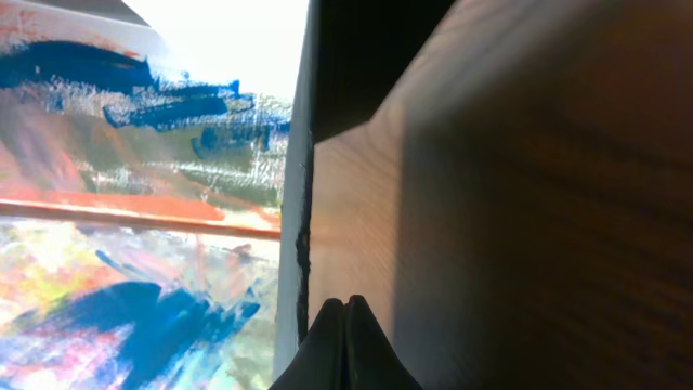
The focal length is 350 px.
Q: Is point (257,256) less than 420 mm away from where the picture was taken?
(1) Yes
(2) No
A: (2)
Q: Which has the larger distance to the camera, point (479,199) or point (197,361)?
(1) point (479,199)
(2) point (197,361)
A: (2)
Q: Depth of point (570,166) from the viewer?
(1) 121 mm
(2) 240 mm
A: (1)
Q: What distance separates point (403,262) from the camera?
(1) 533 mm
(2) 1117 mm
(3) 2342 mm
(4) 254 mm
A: (4)
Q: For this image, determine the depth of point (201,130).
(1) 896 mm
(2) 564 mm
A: (1)
